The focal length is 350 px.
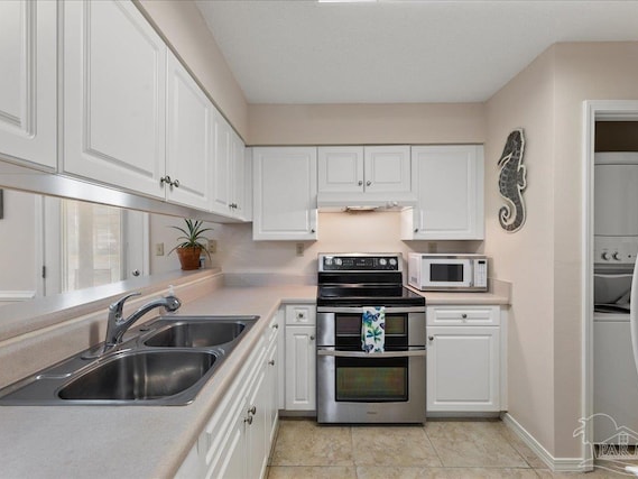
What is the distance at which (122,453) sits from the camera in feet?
2.26

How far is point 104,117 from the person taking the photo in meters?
1.01

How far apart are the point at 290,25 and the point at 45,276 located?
8.44 ft

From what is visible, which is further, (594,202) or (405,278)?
(405,278)

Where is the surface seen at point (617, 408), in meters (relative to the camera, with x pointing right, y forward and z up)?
(1.79, 2.08, -1.02)

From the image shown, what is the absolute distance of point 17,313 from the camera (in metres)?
1.14

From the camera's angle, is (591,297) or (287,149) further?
(287,149)

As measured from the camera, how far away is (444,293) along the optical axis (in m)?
2.77

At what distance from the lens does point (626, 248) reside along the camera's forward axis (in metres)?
2.12

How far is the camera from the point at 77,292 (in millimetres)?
1654

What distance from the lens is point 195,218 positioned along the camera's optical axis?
2.36 meters

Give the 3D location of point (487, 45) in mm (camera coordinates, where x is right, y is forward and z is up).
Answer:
(1011, 2083, 1165)

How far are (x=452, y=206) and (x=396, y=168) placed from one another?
22.4 inches

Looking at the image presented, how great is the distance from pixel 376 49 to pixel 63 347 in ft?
7.06

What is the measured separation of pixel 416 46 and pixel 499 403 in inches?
99.0

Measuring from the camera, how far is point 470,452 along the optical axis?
222 cm

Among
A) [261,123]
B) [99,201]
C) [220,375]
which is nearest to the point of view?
[220,375]

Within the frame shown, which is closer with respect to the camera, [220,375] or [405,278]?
[220,375]

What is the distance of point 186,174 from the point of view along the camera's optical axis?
5.42ft

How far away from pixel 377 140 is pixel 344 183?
0.45 m

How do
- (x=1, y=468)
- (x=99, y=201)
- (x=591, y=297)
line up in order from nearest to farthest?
(x=1, y=468)
(x=99, y=201)
(x=591, y=297)

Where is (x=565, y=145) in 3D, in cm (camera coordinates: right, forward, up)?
(146, 204, 56)

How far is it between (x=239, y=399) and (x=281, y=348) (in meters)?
1.29
